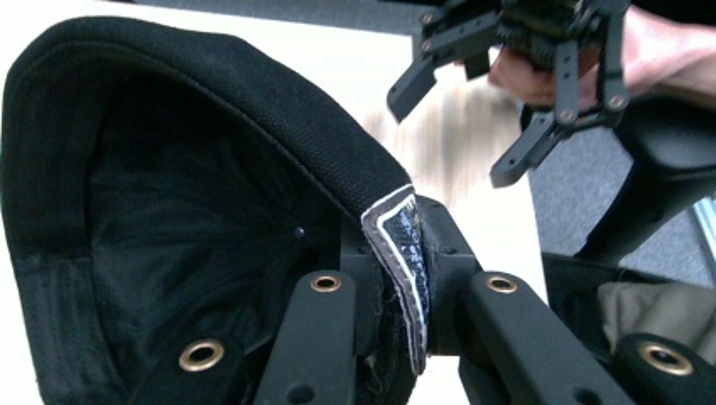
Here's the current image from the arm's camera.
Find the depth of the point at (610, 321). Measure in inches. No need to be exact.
15 in
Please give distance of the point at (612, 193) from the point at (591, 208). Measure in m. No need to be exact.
0.11 m
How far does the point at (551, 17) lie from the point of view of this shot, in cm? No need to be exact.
21 cm
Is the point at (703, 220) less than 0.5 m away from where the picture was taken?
no
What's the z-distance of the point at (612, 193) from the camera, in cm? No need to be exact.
116 cm
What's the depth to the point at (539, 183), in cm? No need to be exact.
116 cm
